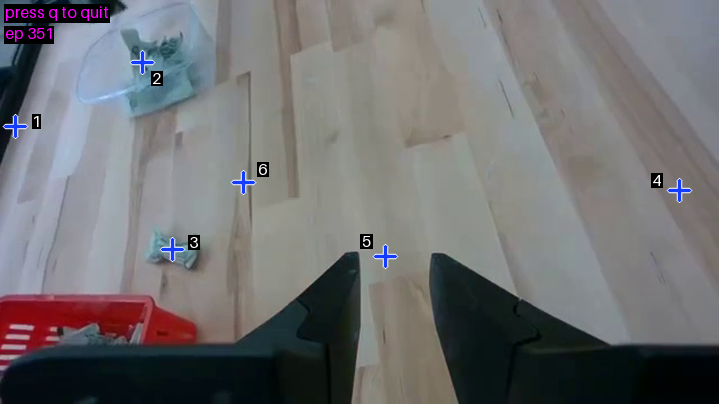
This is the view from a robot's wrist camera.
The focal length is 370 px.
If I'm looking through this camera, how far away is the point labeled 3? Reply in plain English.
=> Along the camera's viewing axis, the point labeled 3 is 11.4 inches out.
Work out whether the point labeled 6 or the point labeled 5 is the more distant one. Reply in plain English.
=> Of the point labeled 6 and the point labeled 5, the more distant from the viewpoint is the point labeled 6.
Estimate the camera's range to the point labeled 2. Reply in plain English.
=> Looking through the camera, the point labeled 2 is about 15.0 inches away.
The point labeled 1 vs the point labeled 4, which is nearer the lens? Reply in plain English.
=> Between the point labeled 1 and the point labeled 4, the one more in the foreground is the point labeled 4.
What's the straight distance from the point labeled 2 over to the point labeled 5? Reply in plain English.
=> Going straight from the point labeled 2 to the point labeled 5 covers 13.4 inches.
